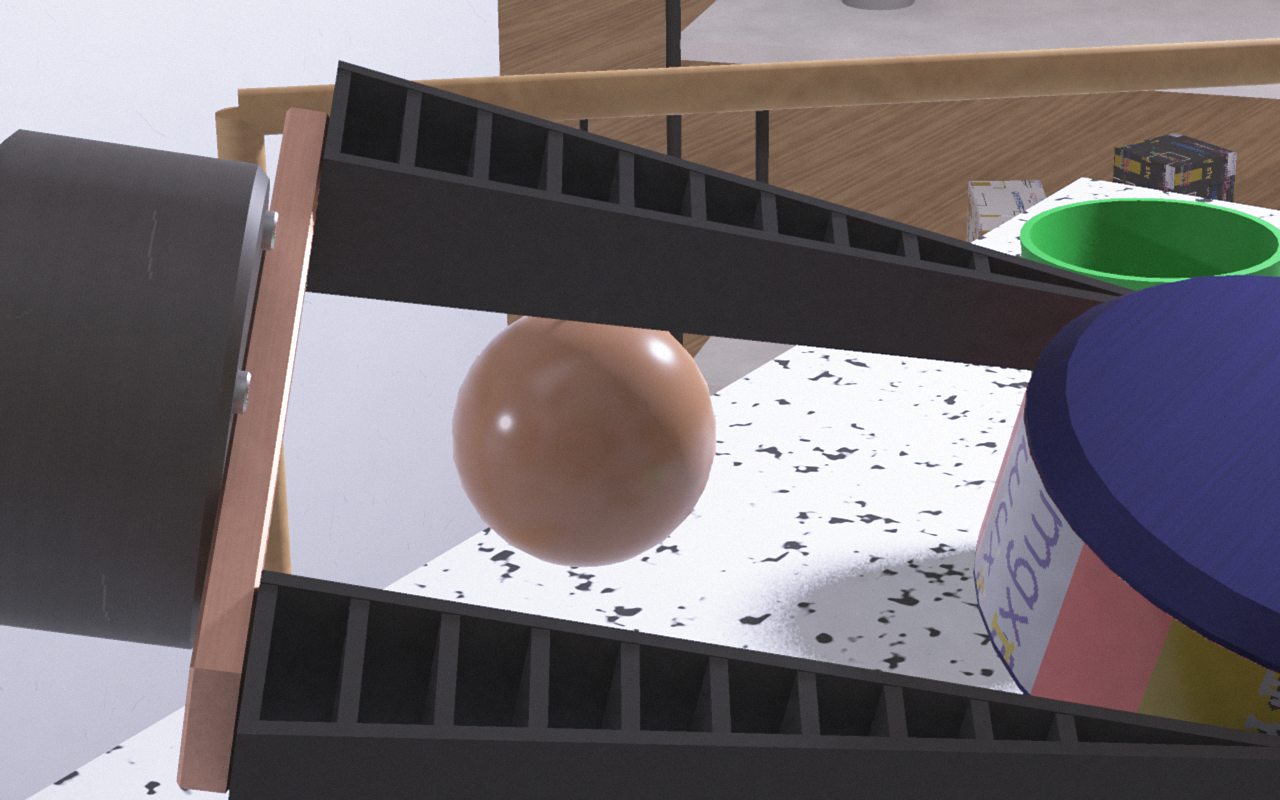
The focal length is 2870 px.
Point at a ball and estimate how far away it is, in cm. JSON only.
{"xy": [583, 439], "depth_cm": 58.6}
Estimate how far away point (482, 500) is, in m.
0.602
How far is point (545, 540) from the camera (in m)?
0.599
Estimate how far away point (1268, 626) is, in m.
0.332
